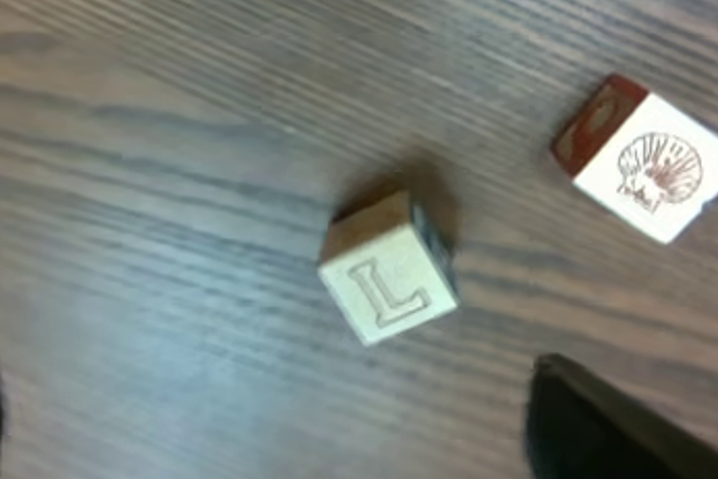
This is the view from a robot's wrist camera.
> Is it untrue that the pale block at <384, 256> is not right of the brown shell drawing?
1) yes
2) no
2
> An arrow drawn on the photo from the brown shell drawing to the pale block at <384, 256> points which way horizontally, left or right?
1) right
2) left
2
